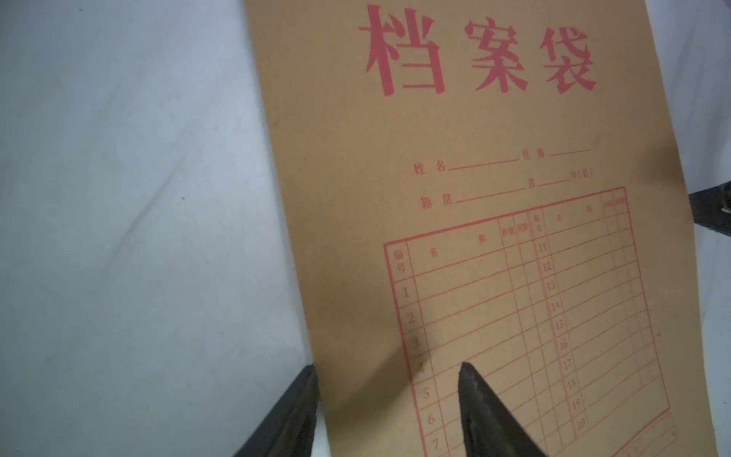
Question: Estimate the depth separation of the spot at 587,283 relative to the spot at 125,317. (in millimeters)
Answer: 65

Question: Which object lies further away from the lens, the spot at 583,211 or the spot at 181,24?
Answer: spot at 583,211

Question: distance from camera to the spot at 96,16 (millimeters)?
Answer: 79

Question: Please report the distance between the lens and the spot at 173,83. (in millimeters)
Answer: 84

Question: Report the depth value at the spot at 134,206. (in millimeters)
Answer: 79

